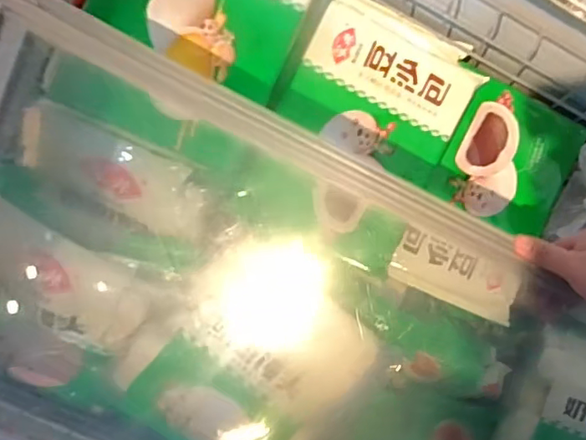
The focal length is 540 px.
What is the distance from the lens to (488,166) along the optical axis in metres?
0.713

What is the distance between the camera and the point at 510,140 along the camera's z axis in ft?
2.337

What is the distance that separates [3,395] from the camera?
2.197 feet

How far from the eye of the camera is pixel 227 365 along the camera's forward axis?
2.086 ft

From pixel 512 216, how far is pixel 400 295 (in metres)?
0.185

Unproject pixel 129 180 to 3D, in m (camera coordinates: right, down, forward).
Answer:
(-0.189, -0.040, 0.746)

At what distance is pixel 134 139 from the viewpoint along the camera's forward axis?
0.679m

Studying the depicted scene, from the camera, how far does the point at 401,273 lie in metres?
0.708

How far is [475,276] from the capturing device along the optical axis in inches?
27.29

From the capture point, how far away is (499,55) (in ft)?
2.440

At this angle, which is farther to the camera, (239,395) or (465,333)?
(465,333)

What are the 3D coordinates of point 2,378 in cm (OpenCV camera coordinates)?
(-32.0, 18.7, 68.5)

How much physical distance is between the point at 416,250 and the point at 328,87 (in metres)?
0.231

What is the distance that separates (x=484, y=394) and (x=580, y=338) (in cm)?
16.2

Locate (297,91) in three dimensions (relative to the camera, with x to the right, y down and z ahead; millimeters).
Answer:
(13, -152, 725)

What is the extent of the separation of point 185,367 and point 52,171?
0.307 meters

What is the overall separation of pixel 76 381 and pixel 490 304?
52.7cm

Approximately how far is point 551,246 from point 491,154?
30.1 centimetres

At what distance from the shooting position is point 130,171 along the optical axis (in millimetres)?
741
